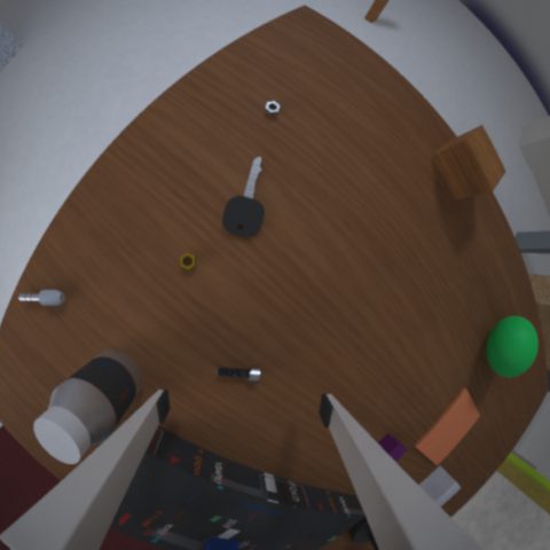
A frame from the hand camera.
> How much more must the gripper move forward for its fingers to be level with the block at pixel (392,447)?
Roughly 1.2 in.
> To get my fingers lined up with the book, which way and how far do I move sideways?
Left: 0.7 in.
> What's the approach distance from the fingertips to the bolt?
Roughly 1.3 in.
